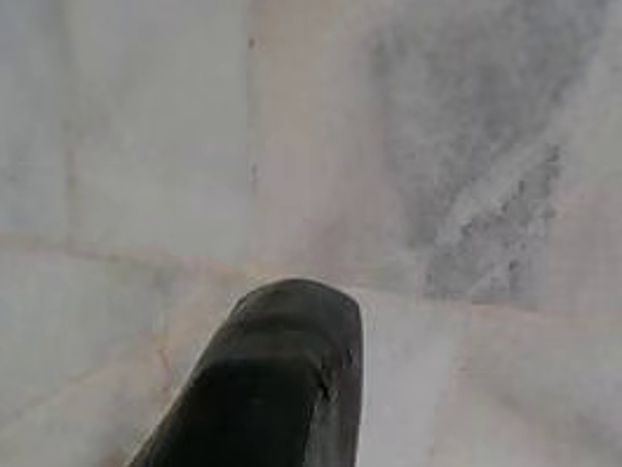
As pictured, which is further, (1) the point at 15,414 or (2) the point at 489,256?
(1) the point at 15,414

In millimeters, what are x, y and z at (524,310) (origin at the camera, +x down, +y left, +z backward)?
(53, -145, -641)

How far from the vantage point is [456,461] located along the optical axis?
26.25 inches

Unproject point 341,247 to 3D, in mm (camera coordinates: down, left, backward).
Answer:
(10, -22, -680)

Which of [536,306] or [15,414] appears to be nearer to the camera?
[536,306]

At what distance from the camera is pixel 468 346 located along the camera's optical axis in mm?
657

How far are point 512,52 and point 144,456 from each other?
23.25 inches

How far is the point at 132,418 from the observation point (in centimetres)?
75.0

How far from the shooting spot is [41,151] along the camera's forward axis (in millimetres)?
751

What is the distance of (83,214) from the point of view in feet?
2.445

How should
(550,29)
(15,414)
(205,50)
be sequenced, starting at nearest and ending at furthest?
(550,29), (205,50), (15,414)

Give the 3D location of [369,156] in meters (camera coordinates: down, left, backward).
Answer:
(-0.053, -0.041, -0.666)

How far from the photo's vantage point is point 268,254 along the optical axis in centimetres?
69.8

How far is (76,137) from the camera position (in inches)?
29.13

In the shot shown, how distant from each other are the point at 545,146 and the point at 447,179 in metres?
0.071

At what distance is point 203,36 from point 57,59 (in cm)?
11.5

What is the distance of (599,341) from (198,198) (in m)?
0.303

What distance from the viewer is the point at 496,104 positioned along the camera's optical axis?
2.077ft

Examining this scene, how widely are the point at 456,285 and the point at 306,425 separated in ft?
1.955

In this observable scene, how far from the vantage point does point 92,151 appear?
73.7 cm

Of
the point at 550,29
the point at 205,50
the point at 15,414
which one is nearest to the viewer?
the point at 550,29

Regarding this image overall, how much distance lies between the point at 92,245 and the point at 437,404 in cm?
28.3
